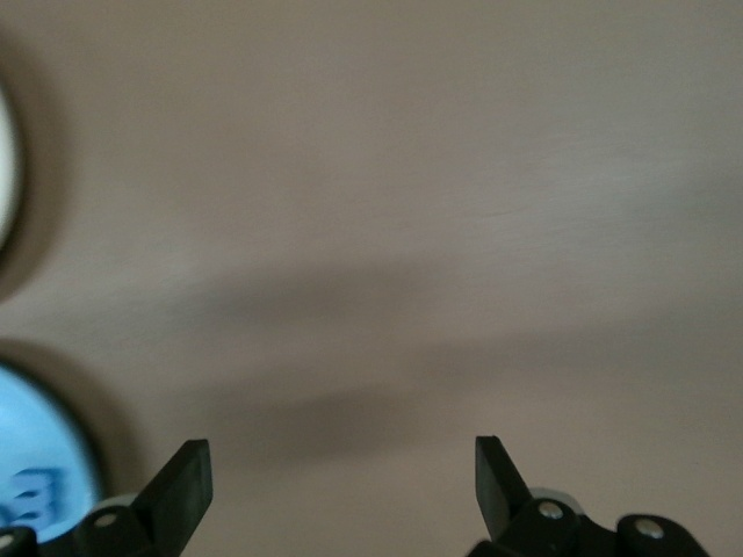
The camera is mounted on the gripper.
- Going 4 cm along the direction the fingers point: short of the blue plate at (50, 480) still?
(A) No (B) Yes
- B
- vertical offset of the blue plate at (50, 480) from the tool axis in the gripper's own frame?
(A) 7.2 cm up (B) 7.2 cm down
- B
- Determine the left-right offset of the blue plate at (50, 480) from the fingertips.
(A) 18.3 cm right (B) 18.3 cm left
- B
